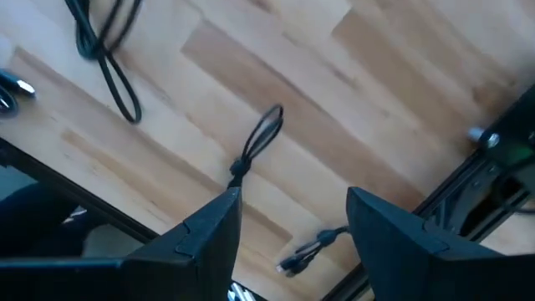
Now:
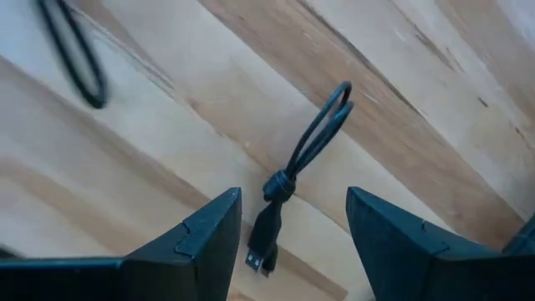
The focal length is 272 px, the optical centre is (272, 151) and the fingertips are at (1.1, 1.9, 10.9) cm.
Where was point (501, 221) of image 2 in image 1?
[407, 195]
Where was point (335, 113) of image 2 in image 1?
[273, 121]
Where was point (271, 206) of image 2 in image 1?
[235, 178]
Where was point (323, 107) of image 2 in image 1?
[262, 117]
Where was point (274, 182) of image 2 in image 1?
[234, 163]
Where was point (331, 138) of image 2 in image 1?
[274, 137]
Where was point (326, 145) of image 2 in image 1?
[271, 141]
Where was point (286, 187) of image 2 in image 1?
[241, 166]
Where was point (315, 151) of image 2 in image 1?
[262, 145]
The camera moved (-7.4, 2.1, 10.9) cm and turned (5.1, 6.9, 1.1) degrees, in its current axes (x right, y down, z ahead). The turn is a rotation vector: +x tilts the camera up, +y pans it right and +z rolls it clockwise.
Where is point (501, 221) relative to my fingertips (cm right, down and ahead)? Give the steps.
Same point in image 1: (407, 195)
Lens distortion: small
With the camera's turn undone = (407, 195) rotated by (-5.1, -6.9, -1.1) degrees = (371, 215)
Parallax in x = 371 - 501 = -130 px
Pixels from centre = 371 - 272 = 99 px
Depth = (focal length · move right - pixels from centre · move ahead) / parallax = (272 · (-7.4) - 99 · 10.9) / (-130) = (-2012.8 - 1079.1) / (-130) = -3091.9 / (-130) = 23.8 cm
Right of the camera ≈ 20.4 cm
Down from the camera ≈ 6.2 cm
From the fingertips = (right, down, depth) - fingertips = (20.4, 6.2, 23.8) - (1.1, 1.9, 10.9) = (19.3, 4.3, 12.9) cm
Between the fingers? no
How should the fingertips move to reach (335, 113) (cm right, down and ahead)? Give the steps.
Same point in image 1: (273, 121)
Lens distortion: small
With the camera's turn undone = (273, 121) rotated by (-5.1, -6.9, -1.1) degrees = (240, 146)
Parallax in x = 240 - 335 = -95 px
Pixels from centre = 240 - 272 = -32 px
Depth = (focal length · move right - pixels from centre · move ahead) / parallax = (272 · (-7.4) - (-32) · 10.9) / (-95) = (-2012.8 - (-348.8)) / (-95) = -1664 / (-95) = 17.5 cm
Right of the camera = (x - centre x) · depth / focal length = (335 - 272) · 17.5 / 272 = 4.1 cm
Down from the camera = (y - centre y) · depth / focal length = (113 - 151) · 17.5 / 272 = -2.4 cm
From the fingertips = (right, down, depth) - fingertips = (4.1, -2.4, 17.5) - (1.1, 1.9, 10.9) = (3.0, -4.3, 6.6) cm
Between the fingers? no
